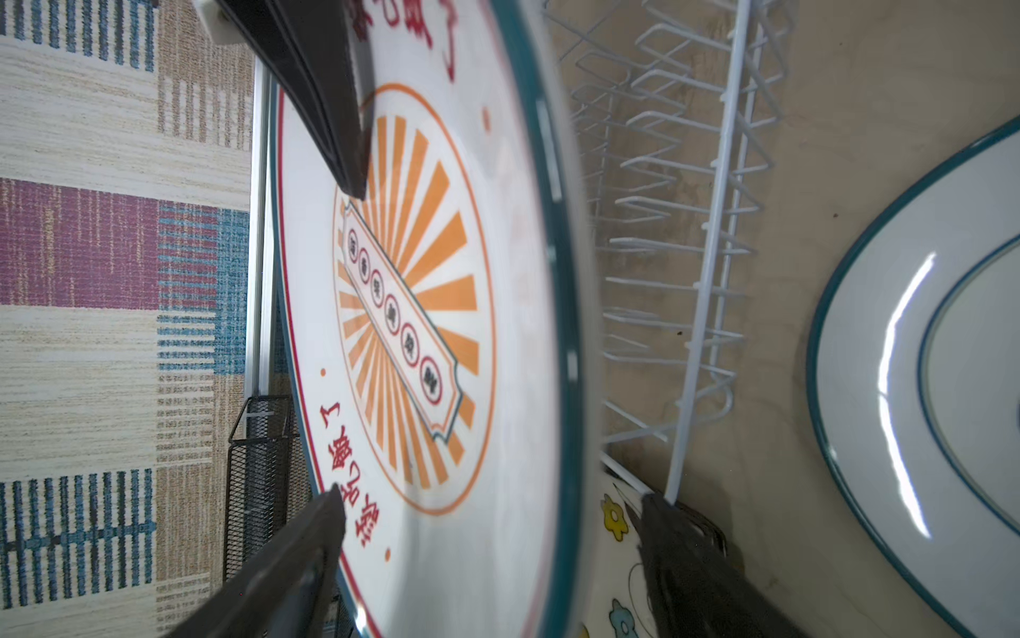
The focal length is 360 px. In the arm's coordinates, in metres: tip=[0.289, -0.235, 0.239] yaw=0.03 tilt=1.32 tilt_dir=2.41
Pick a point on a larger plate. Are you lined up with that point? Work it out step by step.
Larger plate: pixel (869, 377)
Where the gripper would land, going straight down: (487, 514)
Offset right in the picture ~ -0.002 m
Offset up in the picture ~ 0.038 m
Picture right, in the arm's axes = (cos(yaw), sin(yaw)) = (cos(0.03), sin(0.03)) = (1.000, 0.030)
Picture up, in the arm's axes = (-sin(yaw), cos(yaw)) = (-0.030, 1.000)
Move = offset right * picture right + offset up * picture up = -0.002 * (1.000, 0.030) + 0.038 * (-0.030, 1.000) = (-0.003, 0.038) m
New position = tip + move = (0.289, -0.235) + (-0.003, 0.038) = (0.286, -0.197) m
Length of the move = sqrt((-0.003)**2 + 0.038**2) = 0.038 m
Lined up (within 0.02 m)? 0.038 >= 0.02, so no
